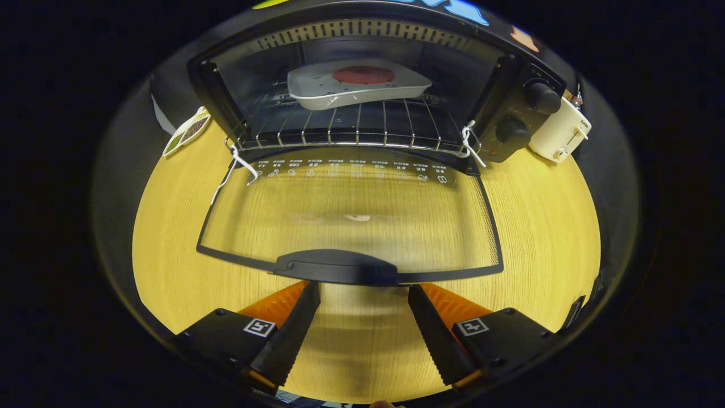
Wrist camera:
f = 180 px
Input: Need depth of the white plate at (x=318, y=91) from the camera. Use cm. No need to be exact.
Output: 15cm
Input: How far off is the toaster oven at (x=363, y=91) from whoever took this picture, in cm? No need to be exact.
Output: 15cm
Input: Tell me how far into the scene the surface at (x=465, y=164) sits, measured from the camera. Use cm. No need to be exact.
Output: 15cm
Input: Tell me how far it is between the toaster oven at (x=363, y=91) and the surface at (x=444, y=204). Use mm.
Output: 154mm
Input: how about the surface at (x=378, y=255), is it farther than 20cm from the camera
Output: no
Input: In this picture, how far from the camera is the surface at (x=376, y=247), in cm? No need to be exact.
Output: 15cm
